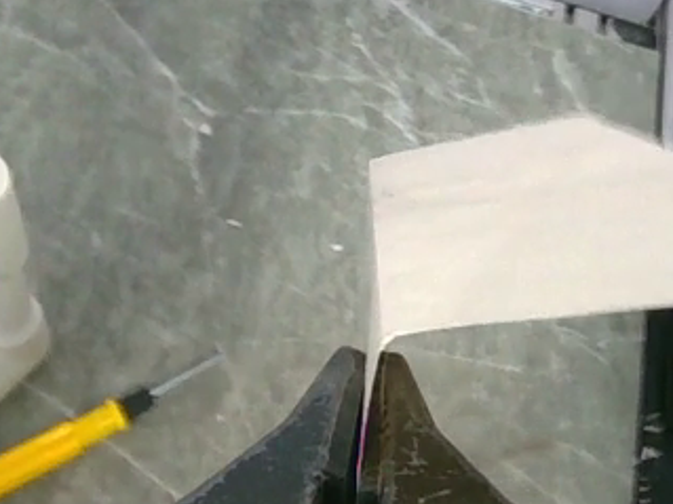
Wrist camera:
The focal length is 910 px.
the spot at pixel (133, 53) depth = 0.65 meters
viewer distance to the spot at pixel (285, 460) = 0.10 meters
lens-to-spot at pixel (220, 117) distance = 0.63 meters
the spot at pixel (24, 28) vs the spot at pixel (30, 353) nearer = the spot at pixel (30, 353)
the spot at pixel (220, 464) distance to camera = 0.52 meters
